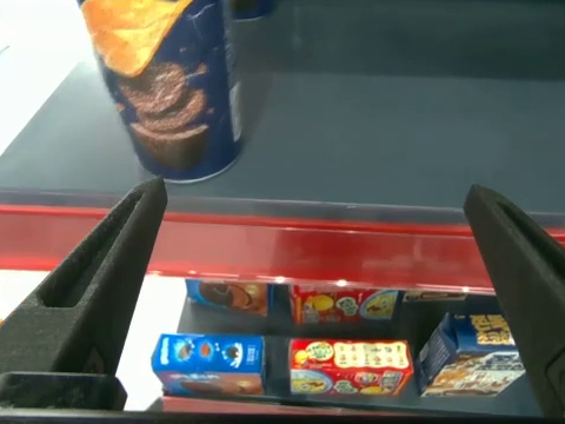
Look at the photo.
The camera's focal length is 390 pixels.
More than 40cm between the camera and the dark blue chip can at <178, 100>?
no
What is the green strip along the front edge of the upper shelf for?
The strip along the front edge of the upper shelf is red, not green, and the photo doesn't show what it's for.
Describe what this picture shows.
A gripper's two dark fingers are in front of store-style shelves, with a dark blue cylindrical container on the upper shelf and several small colourful snack boxes on the shelf below.
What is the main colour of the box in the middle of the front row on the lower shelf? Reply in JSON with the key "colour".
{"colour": "red"}
